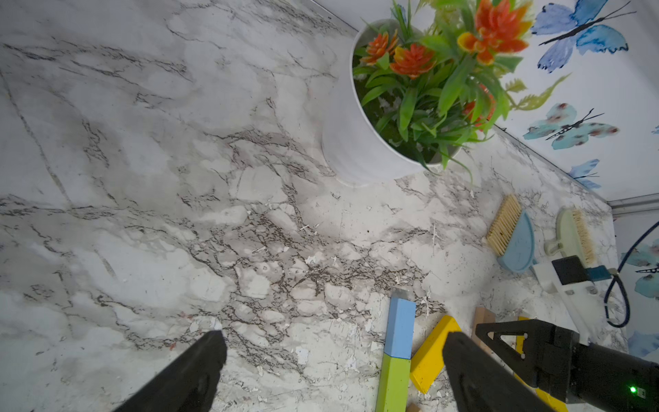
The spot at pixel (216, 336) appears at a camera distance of 9 centimetres.
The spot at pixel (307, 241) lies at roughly 26 centimetres from the camera.
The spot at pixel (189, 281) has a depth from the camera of 21 centimetres.
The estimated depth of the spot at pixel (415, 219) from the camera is 33 centimetres.
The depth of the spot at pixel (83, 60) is 21 centimetres.
